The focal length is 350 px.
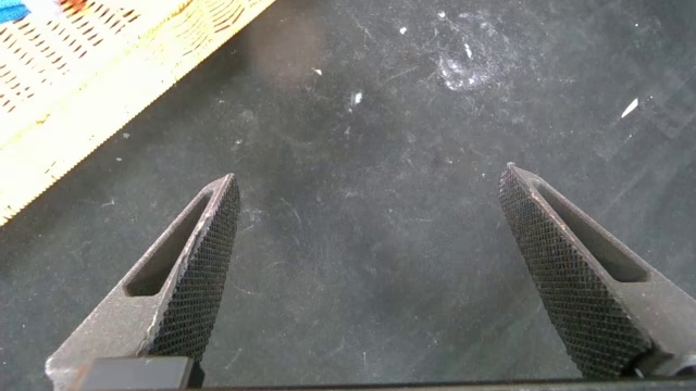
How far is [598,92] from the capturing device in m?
0.292

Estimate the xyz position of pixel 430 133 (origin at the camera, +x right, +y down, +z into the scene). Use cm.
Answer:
(6.9, -4.8, 27.2)

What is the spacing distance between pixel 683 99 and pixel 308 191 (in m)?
0.330

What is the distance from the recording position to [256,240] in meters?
0.251

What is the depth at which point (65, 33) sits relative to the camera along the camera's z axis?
0.241 m

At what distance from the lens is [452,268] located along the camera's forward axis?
0.264 metres

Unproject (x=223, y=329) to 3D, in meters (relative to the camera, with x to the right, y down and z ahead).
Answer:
(-0.082, 0.094, 0.243)

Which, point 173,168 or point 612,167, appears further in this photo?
point 612,167

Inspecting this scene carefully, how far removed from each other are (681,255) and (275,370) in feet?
1.093

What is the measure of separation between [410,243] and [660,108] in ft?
0.815

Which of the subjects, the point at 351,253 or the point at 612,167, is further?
the point at 612,167

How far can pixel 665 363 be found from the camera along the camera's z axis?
61 mm

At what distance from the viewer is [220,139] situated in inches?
10.02

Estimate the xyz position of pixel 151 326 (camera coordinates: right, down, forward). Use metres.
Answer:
(-0.039, 0.028, 0.073)

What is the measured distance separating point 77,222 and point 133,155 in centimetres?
5.8

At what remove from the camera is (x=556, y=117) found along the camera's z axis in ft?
0.935

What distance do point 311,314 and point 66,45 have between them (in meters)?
0.253

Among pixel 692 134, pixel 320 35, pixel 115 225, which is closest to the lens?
pixel 115 225

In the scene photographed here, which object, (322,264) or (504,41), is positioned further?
(504,41)

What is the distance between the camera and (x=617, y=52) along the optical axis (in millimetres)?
297

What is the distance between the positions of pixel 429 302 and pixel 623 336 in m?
0.199

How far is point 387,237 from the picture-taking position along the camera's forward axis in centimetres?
26.1

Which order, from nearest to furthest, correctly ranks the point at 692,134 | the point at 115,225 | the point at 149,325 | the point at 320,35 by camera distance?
the point at 149,325 < the point at 115,225 < the point at 320,35 < the point at 692,134
